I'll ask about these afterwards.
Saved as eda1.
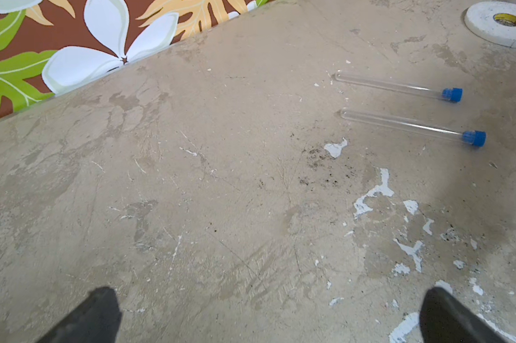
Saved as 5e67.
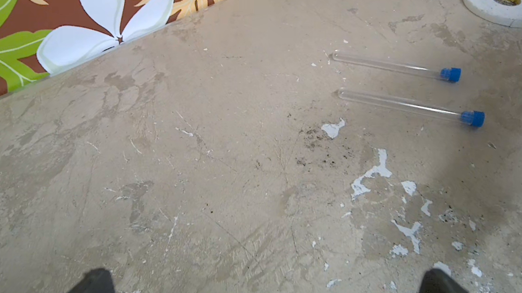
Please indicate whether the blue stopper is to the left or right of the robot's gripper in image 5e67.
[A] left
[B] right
B
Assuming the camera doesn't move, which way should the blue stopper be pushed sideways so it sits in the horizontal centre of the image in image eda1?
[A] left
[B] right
A
